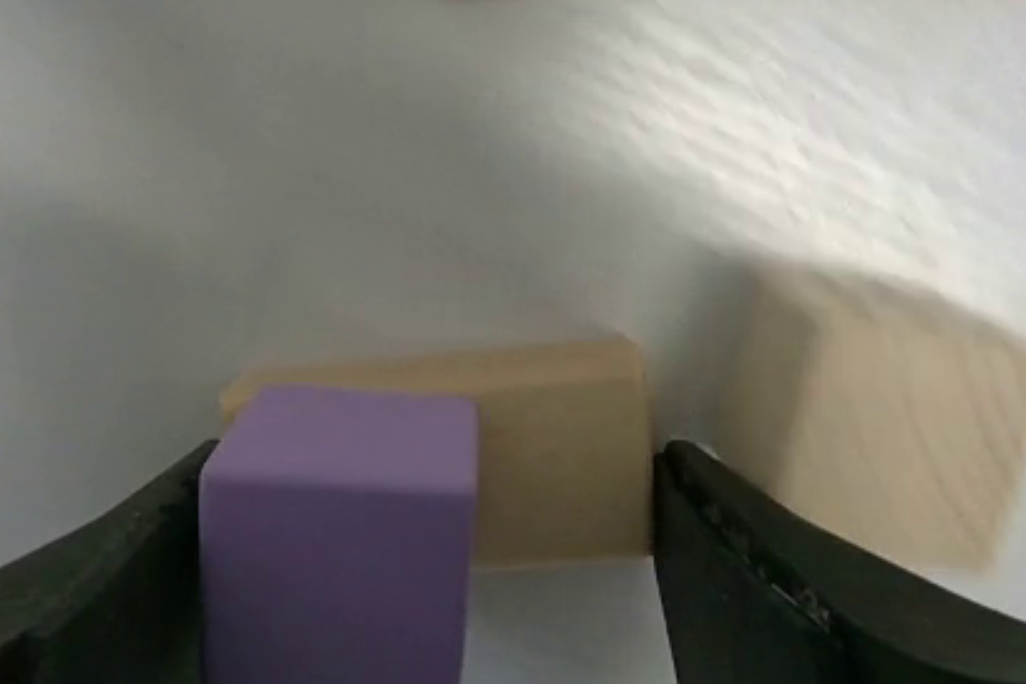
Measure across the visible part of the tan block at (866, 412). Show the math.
True size ~ 3.9 cm
Edges: (739, 369), (1024, 466)
Size in pixels = sqrt((1024 - 739)**2 + (466 - 369)**2) = 301 px
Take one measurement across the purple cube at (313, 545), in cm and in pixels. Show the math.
True size ~ 3.1 cm
Edges: (201, 537), (469, 558)
Size in pixels = sqrt((469 - 201)**2 + (558 - 537)**2) = 269 px
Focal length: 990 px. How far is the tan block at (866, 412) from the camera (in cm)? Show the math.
Depth = focal length * true size / size in pixels = 990 * 3.9 / 301 = 12.8 cm
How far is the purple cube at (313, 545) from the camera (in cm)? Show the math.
Depth = focal length * true size / size in pixels = 990 * 3.1 / 269 = 11.4 cm
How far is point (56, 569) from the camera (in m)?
0.095
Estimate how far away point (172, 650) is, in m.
0.110
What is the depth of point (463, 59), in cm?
13.8
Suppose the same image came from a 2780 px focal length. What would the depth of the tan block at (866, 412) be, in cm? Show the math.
Depth = focal length * true size / size in pixels = 2780 * 3.9 / 301 = 36.0 cm
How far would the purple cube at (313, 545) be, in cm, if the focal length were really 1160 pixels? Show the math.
Depth = focal length * true size / size in pixels = 1160 * 3.1 / 269 = 13.4 cm
